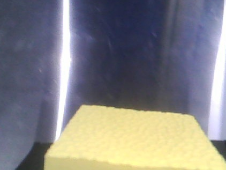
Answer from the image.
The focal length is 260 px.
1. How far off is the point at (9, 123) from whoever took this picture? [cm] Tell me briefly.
Relative to the camera, the point at (9, 123) sits at a depth of 22.8 cm.
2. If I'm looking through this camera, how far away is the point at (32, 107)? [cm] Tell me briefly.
Measured from the camera, the point at (32, 107) is 22.9 cm away.
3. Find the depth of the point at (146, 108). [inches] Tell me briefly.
The point at (146, 108) sits 8.6 in from the camera.
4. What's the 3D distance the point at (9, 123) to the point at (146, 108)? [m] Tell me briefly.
Measured point to point, the point at (9, 123) and the point at (146, 108) are 0.114 m apart.
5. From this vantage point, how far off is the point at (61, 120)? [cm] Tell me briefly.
The estimated depth of the point at (61, 120) from the camera is 22.4 cm.
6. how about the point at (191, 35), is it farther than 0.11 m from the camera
yes
